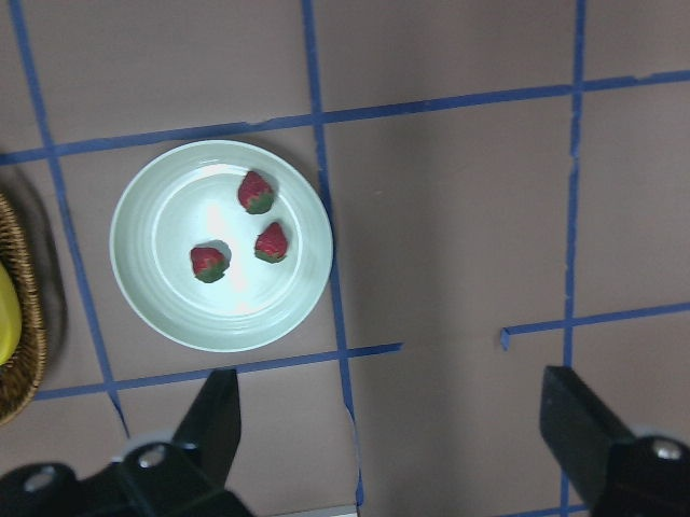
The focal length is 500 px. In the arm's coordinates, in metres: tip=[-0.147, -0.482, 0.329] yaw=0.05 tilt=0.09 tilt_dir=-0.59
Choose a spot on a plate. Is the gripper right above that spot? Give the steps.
Plate: pixel (180, 205)
Going straight down, the gripper lands at: (346, 208)
Offset right in the picture ~ -0.152 m
Offset up in the picture ~ 0.009 m
Picture right, in the arm's axes = (cos(yaw), sin(yaw)) = (cos(0.05), sin(0.05)) = (0.999, 0.050)
Picture up, in the arm's axes = (-sin(yaw), cos(yaw)) = (-0.050, 0.999)
Move = offset right * picture right + offset up * picture up = -0.152 * (0.999, 0.050) + 0.009 * (-0.050, 0.999) = (-0.152, 0.001) m
New position = tip + move = (-0.147, -0.482) + (-0.152, 0.001) = (-0.299, -0.481) m
Distance to move = sqrt((-0.152)**2 + 0.001**2) = 0.152 m
Lined up (within 0.02 m)? 0.152 >= 0.02, so no
